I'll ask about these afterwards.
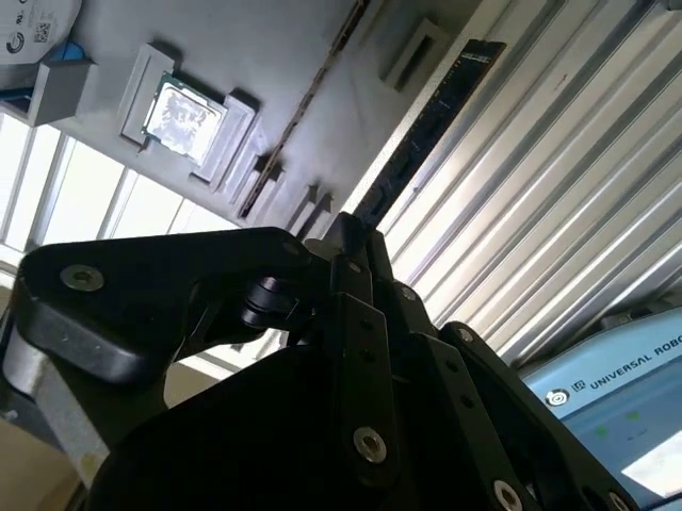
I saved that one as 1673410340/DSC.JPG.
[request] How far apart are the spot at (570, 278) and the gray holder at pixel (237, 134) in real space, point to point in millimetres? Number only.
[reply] 250
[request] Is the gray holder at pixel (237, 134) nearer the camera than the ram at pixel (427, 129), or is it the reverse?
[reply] ram
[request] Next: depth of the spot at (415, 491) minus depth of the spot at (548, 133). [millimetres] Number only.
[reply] -188
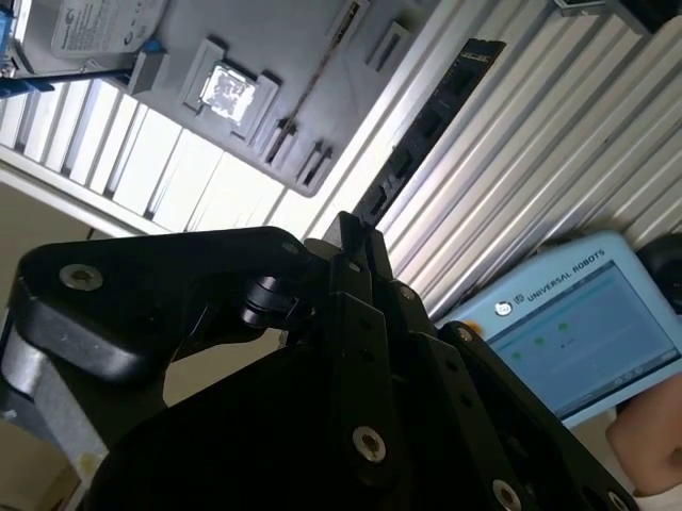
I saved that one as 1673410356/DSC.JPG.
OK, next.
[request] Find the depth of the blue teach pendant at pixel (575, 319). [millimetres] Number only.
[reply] 423
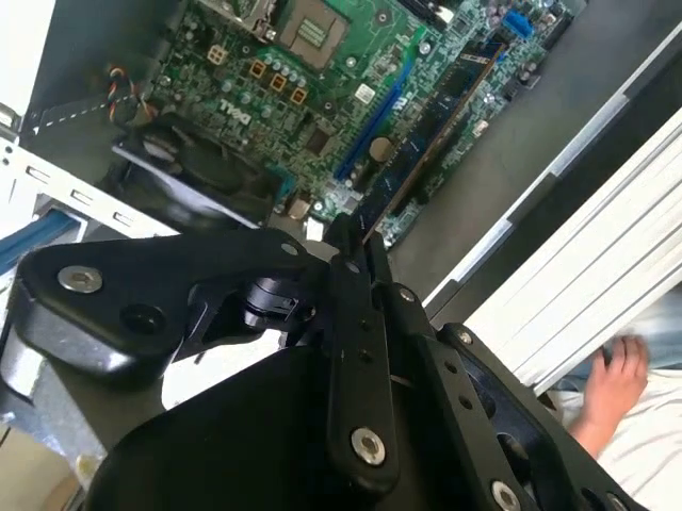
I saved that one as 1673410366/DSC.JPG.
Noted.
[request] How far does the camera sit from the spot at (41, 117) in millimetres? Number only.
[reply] 222
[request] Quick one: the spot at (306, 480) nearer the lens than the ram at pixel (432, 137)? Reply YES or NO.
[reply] YES
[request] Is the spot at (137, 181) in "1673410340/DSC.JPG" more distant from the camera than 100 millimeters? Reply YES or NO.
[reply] YES
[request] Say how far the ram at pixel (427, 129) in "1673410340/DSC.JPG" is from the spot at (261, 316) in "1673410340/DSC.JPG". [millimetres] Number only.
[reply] 87
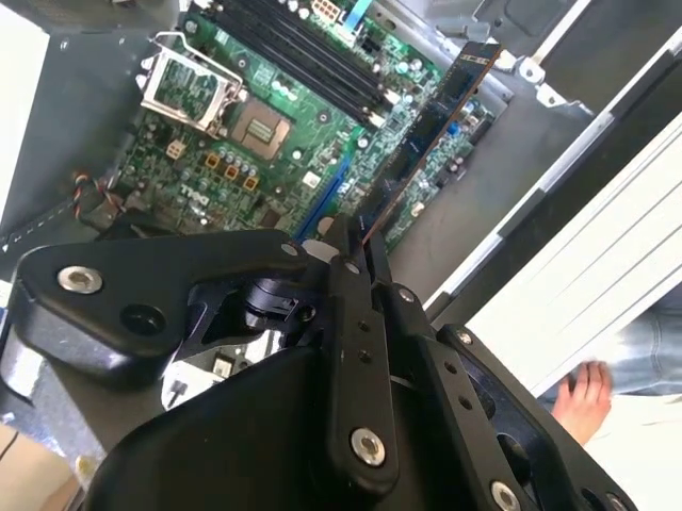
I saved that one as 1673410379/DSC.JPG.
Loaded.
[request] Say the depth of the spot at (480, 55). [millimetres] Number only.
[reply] 140
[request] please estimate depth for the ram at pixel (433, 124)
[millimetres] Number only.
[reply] 146
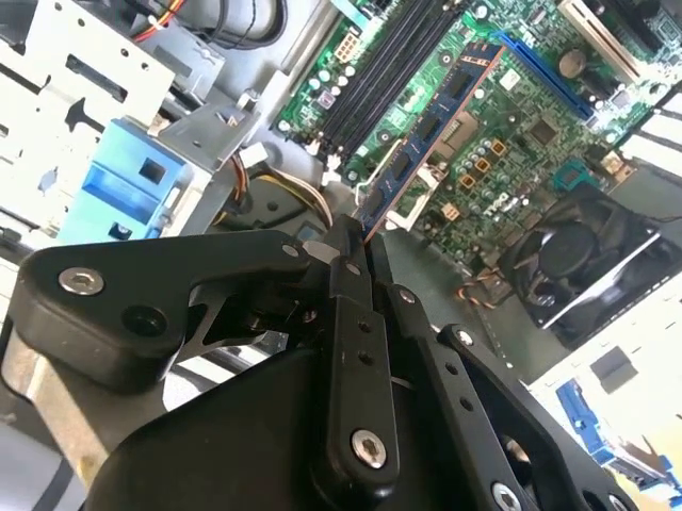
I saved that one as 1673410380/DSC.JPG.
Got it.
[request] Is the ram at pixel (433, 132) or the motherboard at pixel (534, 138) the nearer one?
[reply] ram
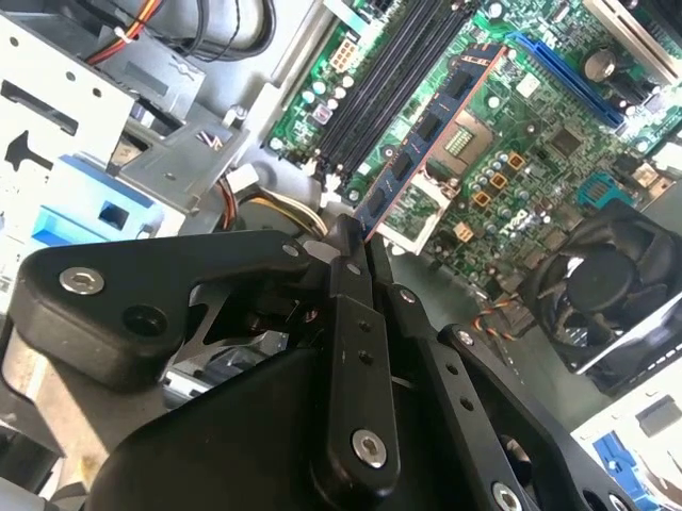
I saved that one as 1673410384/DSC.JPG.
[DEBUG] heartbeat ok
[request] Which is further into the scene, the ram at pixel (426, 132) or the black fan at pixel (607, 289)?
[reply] black fan
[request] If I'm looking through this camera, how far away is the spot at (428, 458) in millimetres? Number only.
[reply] 74
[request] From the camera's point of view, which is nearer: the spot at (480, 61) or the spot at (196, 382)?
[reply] spot at (480, 61)
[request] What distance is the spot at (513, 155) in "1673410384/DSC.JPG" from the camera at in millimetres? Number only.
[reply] 314
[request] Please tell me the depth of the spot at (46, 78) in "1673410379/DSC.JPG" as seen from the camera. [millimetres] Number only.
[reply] 206
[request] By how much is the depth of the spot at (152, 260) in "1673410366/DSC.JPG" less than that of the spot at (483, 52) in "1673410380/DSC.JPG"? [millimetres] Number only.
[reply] 55
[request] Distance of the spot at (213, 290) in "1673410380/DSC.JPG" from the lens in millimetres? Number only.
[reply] 90
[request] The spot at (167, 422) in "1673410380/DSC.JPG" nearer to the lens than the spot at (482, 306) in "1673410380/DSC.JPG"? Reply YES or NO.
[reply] YES
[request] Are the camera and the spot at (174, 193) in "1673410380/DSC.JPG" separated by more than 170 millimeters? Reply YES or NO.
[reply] YES
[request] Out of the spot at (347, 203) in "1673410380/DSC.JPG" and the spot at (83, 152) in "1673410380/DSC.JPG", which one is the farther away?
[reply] spot at (347, 203) in "1673410380/DSC.JPG"
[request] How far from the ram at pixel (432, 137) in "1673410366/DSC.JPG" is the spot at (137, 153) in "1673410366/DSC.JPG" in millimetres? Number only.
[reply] 162
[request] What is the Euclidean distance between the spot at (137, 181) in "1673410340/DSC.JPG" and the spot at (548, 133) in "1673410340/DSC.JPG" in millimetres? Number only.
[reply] 256
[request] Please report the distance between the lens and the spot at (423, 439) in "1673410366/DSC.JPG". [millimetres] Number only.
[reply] 77
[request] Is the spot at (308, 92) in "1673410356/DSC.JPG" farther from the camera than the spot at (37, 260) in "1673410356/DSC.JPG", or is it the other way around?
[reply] spot at (308, 92) in "1673410356/DSC.JPG"
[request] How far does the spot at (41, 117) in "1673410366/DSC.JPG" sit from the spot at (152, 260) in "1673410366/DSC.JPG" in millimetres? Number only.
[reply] 199
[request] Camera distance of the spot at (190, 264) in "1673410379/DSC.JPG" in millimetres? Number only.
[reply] 88
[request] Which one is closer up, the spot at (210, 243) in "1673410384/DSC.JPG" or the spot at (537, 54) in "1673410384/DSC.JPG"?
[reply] spot at (210, 243) in "1673410384/DSC.JPG"
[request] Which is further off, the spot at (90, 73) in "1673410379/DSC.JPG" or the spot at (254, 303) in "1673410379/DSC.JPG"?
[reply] spot at (90, 73) in "1673410379/DSC.JPG"
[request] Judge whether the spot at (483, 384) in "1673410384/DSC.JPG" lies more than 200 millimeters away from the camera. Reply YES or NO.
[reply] NO
